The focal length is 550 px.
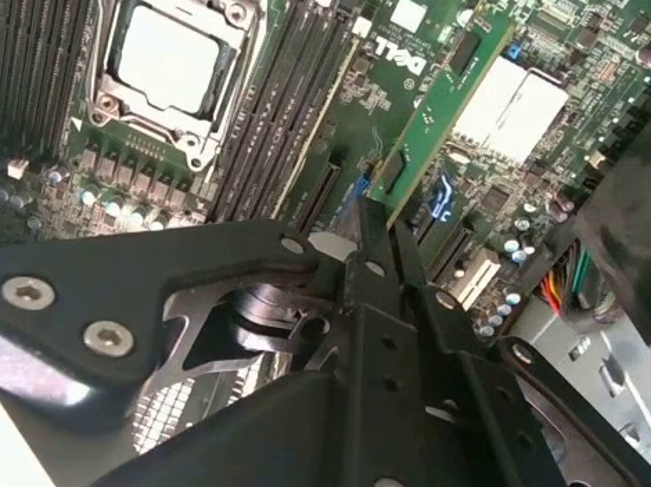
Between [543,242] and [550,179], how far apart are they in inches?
1.39

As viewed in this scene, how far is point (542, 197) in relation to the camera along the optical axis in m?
0.294

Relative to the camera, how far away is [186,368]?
101 millimetres

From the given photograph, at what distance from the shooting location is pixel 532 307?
0.319 m

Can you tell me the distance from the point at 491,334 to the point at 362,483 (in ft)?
0.929

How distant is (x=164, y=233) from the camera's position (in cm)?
10.1

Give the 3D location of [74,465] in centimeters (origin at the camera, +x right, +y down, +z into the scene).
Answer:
(-3.2, 2.8, 6.8)

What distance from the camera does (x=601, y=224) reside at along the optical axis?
246 mm

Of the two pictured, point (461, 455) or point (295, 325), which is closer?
point (461, 455)

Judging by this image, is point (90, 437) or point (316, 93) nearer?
point (90, 437)

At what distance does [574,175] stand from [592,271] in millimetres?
53

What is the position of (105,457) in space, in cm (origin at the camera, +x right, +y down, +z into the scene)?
(-2.9, 2.8, 7.1)

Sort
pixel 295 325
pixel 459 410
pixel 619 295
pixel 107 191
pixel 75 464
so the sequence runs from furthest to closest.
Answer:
pixel 107 191 → pixel 619 295 → pixel 295 325 → pixel 459 410 → pixel 75 464

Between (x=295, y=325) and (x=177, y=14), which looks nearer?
(x=295, y=325)

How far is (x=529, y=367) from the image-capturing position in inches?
4.62

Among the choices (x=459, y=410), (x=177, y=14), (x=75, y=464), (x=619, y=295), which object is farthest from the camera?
(x=177, y=14)

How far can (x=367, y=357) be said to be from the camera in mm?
89

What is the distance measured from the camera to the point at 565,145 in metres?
0.280

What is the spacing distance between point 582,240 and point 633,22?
102mm

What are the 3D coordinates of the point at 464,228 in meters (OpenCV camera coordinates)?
(0.075, -0.008, 0.296)

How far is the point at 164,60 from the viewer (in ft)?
0.889

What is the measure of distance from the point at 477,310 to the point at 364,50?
0.166 m

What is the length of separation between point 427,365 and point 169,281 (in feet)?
0.179
